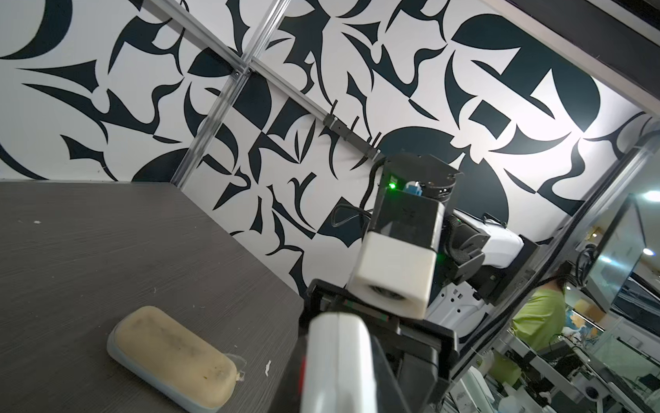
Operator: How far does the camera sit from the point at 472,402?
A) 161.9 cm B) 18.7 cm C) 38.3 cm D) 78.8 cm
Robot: D) 78.8 cm
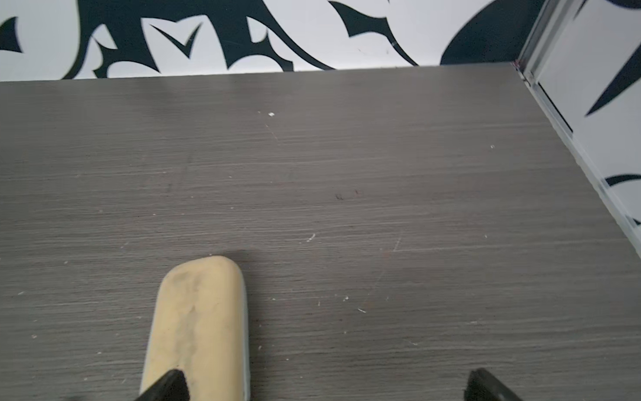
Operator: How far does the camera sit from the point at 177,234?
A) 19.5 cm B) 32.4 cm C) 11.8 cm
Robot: B) 32.4 cm
